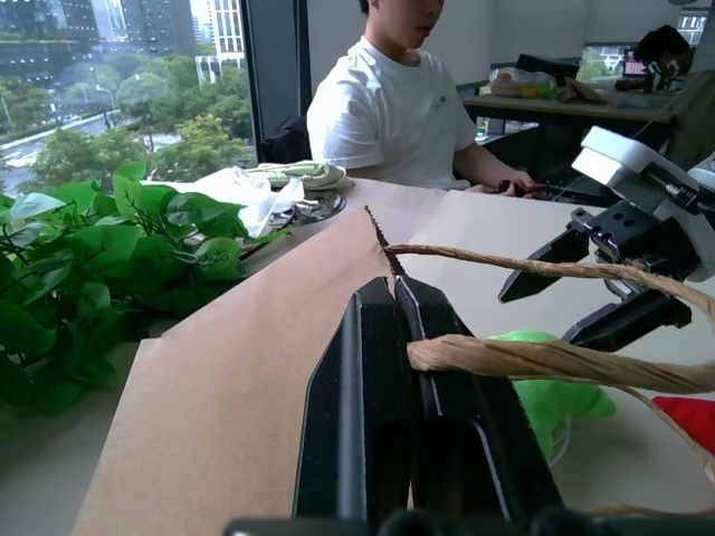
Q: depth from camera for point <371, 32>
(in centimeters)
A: Looks like 95 cm.
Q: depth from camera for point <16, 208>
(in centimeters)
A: Looks like 32 cm.
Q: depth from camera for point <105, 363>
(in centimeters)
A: Looks like 32 cm.
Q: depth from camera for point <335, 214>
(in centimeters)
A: Looks like 63 cm.
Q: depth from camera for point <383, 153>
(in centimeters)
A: Looks like 93 cm.
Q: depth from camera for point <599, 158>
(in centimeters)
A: Looks like 23 cm.
